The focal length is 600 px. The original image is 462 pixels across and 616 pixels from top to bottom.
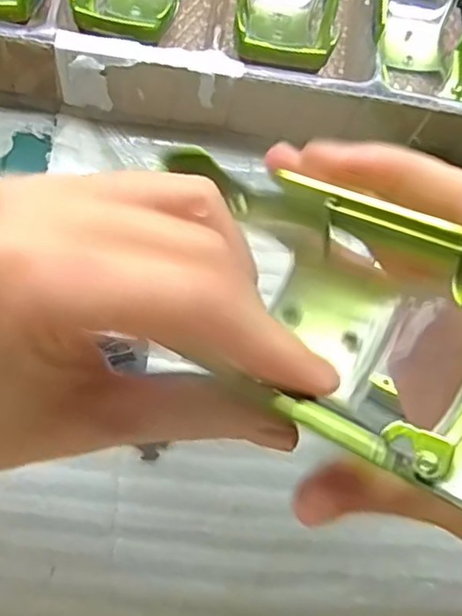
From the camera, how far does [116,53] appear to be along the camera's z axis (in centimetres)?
26.9

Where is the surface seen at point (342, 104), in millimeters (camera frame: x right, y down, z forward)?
(53, -99, 290)

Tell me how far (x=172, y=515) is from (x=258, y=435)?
153 mm

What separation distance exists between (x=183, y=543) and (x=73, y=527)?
5.0 centimetres

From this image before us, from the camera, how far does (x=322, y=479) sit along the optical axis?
153mm

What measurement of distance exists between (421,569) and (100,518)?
0.147m

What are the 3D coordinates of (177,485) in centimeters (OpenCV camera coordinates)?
(-2.6, 8.1, 28.3)

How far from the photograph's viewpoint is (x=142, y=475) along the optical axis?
0.281 meters

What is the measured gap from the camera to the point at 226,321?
122mm

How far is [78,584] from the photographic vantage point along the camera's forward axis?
26.7cm

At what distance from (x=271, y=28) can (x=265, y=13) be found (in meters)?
0.012

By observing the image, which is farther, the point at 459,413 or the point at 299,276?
the point at 299,276

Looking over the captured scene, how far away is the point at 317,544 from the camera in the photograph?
0.952 feet

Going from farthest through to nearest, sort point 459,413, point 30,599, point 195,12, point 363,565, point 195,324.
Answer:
point 195,12
point 363,565
point 30,599
point 459,413
point 195,324

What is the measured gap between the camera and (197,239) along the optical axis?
0.433ft

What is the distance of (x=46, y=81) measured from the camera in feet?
1.015

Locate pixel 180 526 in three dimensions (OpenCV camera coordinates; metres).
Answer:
(-0.024, 0.098, 0.282)

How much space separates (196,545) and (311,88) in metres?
0.219

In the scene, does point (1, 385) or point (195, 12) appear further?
point (195, 12)

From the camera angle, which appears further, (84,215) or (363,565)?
(363,565)

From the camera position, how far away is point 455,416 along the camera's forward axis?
14.4 cm

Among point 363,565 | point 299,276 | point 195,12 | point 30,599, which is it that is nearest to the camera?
point 299,276

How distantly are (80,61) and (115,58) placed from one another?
1.7 centimetres
